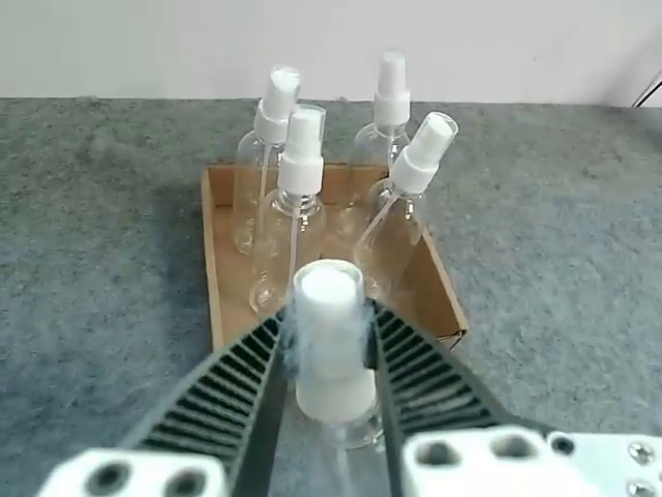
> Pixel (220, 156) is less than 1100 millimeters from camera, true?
Yes
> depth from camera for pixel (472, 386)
93 millimeters
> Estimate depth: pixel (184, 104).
526 millimeters
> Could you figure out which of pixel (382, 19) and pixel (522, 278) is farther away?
Pixel (382, 19)
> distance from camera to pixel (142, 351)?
343 millimeters
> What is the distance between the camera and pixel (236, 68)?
537 millimeters
